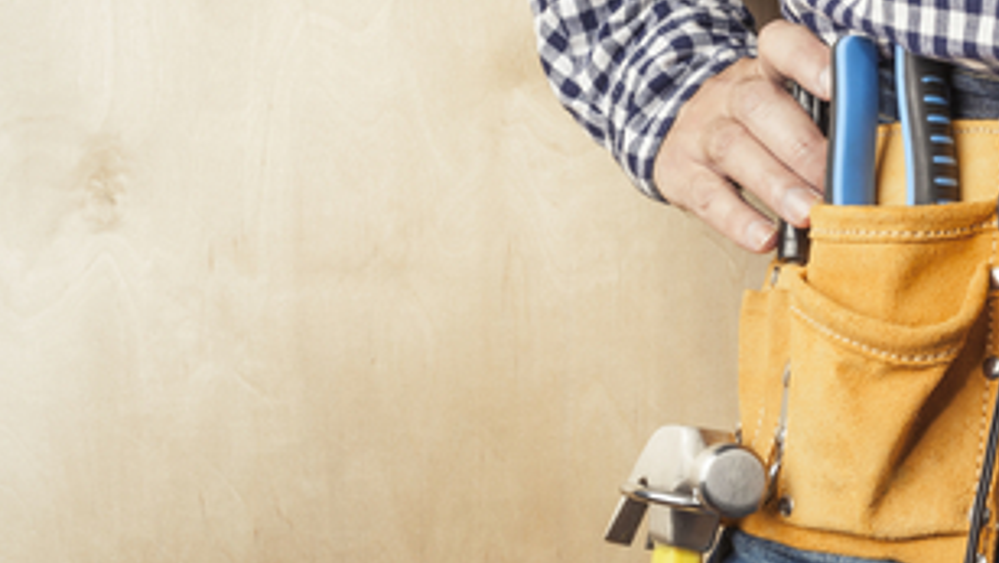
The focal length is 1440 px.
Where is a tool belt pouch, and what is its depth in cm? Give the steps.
Pixel: (876, 382)
Edge pixels: (860, 554), (896, 206)
Span in the image = √((896 − 860)² + (554 − 206)²) = 350 px
True span ≈ 14.2 cm
Depth = focal length × true span ÷ span in the image = 1440 × 14.2 ÷ 350 = 58.4 cm
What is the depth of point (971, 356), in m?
0.584
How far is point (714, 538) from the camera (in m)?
0.635
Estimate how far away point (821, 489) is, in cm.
59.4
